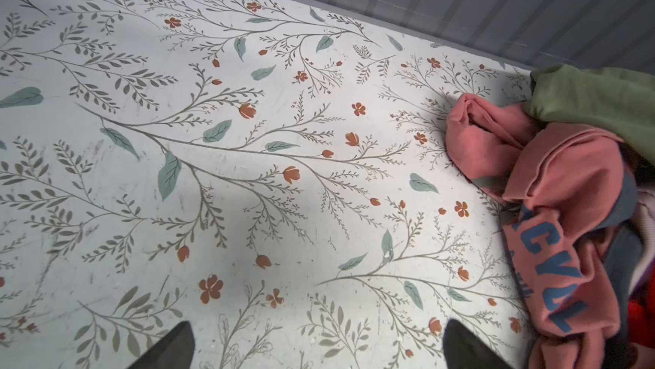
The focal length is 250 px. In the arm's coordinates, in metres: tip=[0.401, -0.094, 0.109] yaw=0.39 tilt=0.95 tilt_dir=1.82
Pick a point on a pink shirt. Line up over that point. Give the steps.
Pink shirt: at (564, 184)
Spot straight below the gripper: (287, 333)
Gap right in the image ≈ 0.215 m
Gap up in the image ≈ 0.100 m
Image right, in the arm's axes = (cos(yaw), sin(yaw)) = (cos(0.39), sin(0.39)) = (0.925, 0.380)
Image up, in the arm's axes = (-sin(yaw), cos(yaw)) = (-0.380, 0.925)
Move = gap right · image right + gap up · image up = 0.215 · (0.925, 0.380) + 0.100 · (-0.380, 0.925) = (0.161, 0.174) m
New position = tip + move = (0.401, -0.094) + (0.161, 0.174) = (0.562, 0.080) m
Length of the move = √(0.161² + 0.174²) = 0.237 m
Lined up to begin with (within 0.02 m)? 0.237 ≥ 0.02, so no
